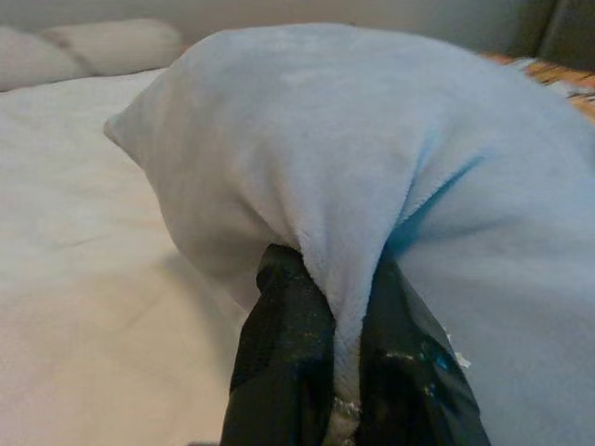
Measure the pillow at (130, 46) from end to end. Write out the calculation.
Real size ~ 28.1 cm
Edge pixels: (70, 52), (183, 41)
Size in pixels = sqrt((183 - 70)**2 + (52 - 41)**2) = 114 px
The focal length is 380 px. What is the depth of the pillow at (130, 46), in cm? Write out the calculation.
Depth = focal length * real size / size in pixels = 380 * 28.1 / 114 = 93.7 cm
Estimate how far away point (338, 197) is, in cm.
7.8
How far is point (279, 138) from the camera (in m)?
0.099
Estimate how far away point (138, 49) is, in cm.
91.4
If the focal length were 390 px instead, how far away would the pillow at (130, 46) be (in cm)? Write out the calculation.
Depth = focal length * real size / size in pixels = 390 * 28.1 / 114 = 96.1 cm
